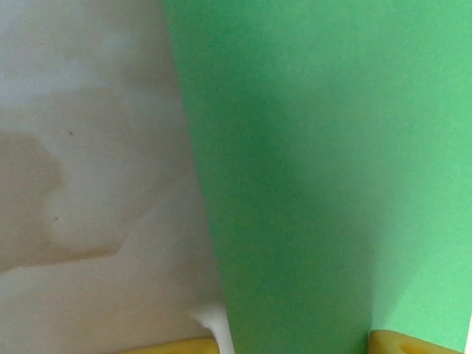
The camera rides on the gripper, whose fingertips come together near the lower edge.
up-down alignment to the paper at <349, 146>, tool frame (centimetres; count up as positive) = +5.1
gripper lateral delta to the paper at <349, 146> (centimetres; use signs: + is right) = +1.1
